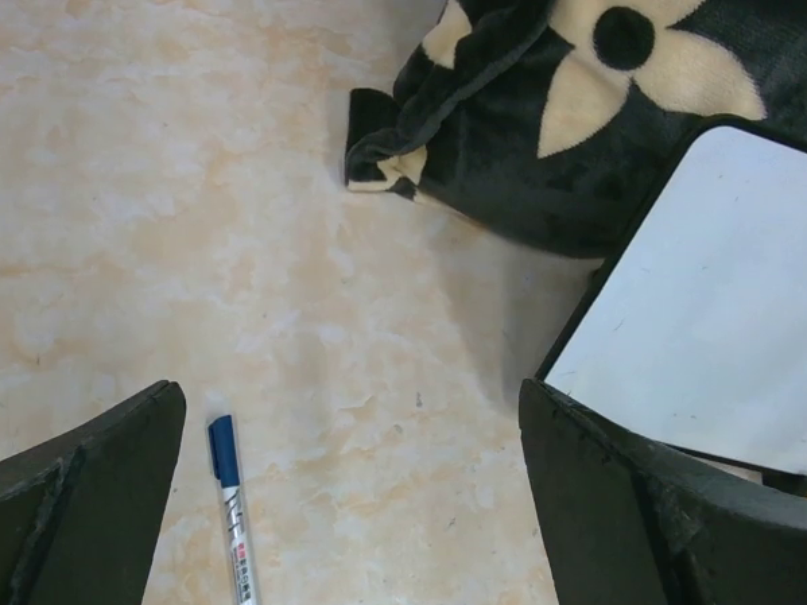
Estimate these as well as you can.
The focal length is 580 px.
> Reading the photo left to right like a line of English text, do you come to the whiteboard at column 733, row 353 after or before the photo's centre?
After
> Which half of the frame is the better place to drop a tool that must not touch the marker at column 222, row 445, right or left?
Right
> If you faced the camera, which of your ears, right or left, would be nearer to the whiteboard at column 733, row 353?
Left
